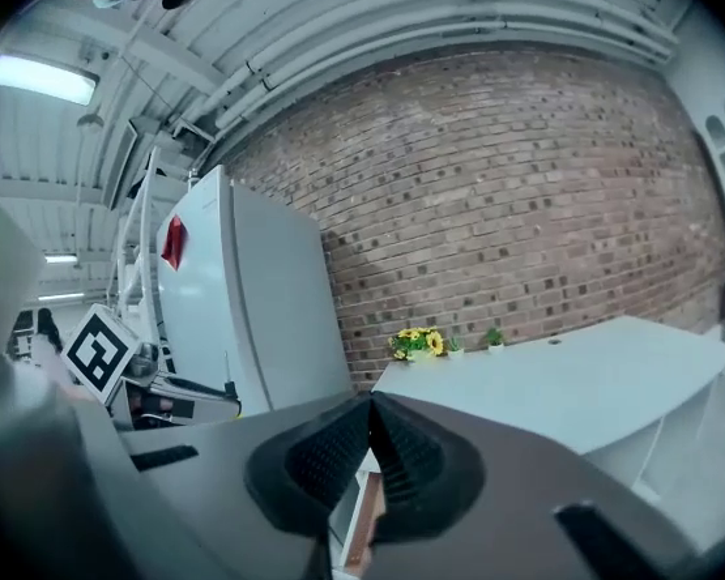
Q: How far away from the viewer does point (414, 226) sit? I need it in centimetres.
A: 83.0 cm
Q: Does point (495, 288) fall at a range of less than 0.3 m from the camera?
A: no
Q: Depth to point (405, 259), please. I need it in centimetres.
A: 85.1 cm
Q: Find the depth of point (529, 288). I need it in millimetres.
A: 665 mm
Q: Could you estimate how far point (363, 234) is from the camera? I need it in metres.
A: 0.915 m
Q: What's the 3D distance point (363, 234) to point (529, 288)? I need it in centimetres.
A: 77.1 cm
